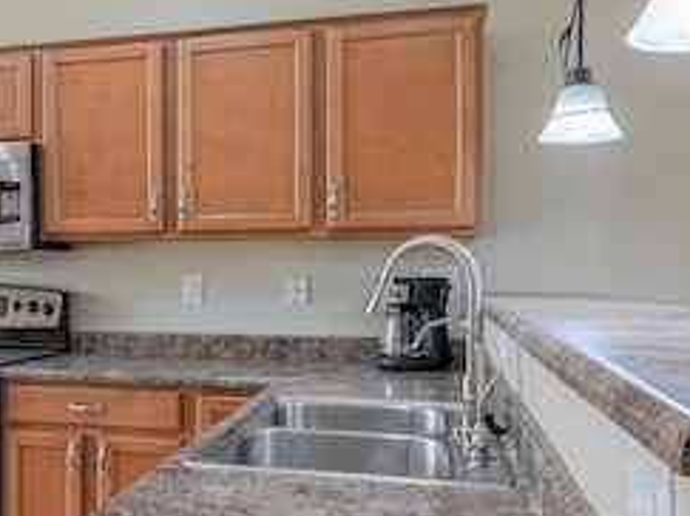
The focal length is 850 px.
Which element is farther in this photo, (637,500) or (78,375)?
(78,375)

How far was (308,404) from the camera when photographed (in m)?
2.44

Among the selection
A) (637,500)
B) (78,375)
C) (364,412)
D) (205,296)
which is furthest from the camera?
(205,296)

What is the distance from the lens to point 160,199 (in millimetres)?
3188

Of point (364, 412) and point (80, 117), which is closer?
point (364, 412)

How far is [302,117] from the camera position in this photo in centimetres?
313

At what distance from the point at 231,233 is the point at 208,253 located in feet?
1.14

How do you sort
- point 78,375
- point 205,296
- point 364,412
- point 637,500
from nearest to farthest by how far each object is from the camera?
point 637,500 < point 364,412 < point 78,375 < point 205,296

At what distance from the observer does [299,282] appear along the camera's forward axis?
344 cm

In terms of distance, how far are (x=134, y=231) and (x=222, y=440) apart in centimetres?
154

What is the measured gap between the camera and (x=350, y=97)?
3.12 metres

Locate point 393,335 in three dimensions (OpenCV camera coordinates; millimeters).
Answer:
(150, 285, 3160)

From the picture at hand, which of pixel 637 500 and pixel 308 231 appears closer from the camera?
pixel 637 500

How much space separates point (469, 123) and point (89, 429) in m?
1.70

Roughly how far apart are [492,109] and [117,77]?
4.71 feet

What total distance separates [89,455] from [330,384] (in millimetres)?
915

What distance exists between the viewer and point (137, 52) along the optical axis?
3190mm

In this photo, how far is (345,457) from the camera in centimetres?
218

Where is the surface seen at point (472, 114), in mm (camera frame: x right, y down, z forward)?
(407, -487, 3068)

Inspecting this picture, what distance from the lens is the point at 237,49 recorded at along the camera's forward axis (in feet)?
10.3

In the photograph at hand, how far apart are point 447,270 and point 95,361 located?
1.41 meters

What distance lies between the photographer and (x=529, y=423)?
1.74m

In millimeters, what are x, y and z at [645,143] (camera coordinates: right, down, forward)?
(1044, -410, 3361)
